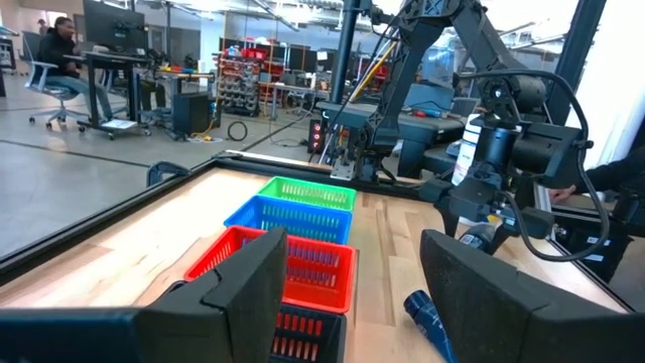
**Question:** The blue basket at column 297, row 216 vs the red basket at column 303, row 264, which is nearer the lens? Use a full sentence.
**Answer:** Between the blue basket at column 297, row 216 and the red basket at column 303, row 264, the lens is nearest to the red basket.

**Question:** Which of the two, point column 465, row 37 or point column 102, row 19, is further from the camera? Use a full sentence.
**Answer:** Between point column 465, row 37 and point column 102, row 19, the one lying at greater depth is point column 102, row 19.

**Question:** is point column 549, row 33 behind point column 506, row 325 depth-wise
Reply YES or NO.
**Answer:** YES.

